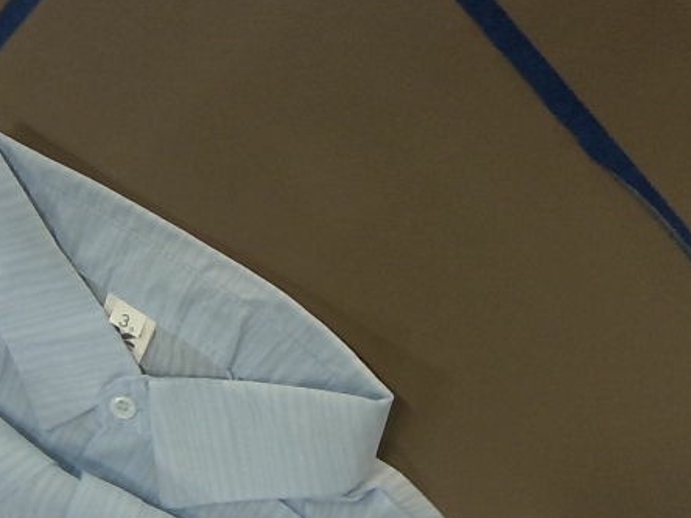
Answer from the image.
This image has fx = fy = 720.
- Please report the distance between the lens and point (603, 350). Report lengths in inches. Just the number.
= 11.0
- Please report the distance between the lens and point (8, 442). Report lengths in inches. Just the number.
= 12.5
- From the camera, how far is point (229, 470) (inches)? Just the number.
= 11.9
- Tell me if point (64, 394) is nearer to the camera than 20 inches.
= yes
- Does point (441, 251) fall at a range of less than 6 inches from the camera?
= no
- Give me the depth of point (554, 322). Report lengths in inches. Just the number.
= 11.0
